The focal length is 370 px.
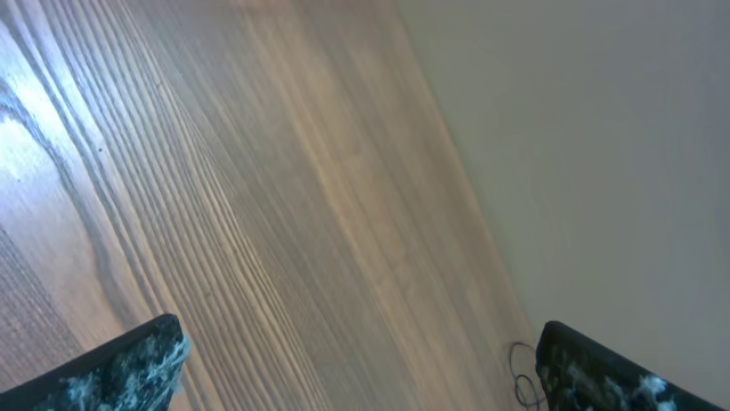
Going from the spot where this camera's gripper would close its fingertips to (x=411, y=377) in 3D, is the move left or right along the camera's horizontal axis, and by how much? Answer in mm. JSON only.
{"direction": "right", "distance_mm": 60}

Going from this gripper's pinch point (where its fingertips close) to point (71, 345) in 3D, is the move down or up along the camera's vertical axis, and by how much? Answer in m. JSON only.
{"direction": "down", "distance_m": 0.060}

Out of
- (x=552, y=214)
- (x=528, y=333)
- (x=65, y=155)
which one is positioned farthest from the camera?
(x=528, y=333)

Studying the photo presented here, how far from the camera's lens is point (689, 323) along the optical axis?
2.096 feet

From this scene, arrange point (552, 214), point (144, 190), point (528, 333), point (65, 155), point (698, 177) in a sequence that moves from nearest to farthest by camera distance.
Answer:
point (65, 155)
point (144, 190)
point (698, 177)
point (552, 214)
point (528, 333)

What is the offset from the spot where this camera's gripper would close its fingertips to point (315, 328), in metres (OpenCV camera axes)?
(-0.053, 0.095, 0.297)

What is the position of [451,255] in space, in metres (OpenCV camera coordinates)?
(0.145, 0.083, 0.628)

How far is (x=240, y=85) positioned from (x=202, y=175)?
11.8 cm

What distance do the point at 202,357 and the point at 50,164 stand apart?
0.605 feet

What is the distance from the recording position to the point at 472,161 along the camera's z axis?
0.749 meters

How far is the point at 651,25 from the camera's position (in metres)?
0.519

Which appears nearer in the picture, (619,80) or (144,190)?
(144,190)

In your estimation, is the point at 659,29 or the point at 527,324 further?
the point at 527,324

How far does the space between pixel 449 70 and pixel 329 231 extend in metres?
0.440

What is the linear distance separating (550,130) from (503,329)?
37.5cm

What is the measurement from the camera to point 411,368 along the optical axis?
486mm

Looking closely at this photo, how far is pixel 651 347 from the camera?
0.689 metres

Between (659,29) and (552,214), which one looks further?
(552,214)

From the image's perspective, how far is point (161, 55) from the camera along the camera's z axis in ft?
1.124

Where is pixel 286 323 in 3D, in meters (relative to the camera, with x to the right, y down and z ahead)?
(-0.079, 0.117, 0.370)

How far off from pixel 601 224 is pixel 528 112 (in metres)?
0.239

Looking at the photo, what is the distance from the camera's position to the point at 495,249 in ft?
2.496

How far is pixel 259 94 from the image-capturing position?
41.6 centimetres

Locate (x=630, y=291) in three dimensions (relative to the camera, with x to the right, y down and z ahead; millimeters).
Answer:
(486, 157, 673)

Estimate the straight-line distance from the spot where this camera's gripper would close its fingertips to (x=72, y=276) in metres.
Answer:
0.261

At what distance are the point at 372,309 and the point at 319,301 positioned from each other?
0.083 meters

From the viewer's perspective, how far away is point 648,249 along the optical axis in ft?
2.067
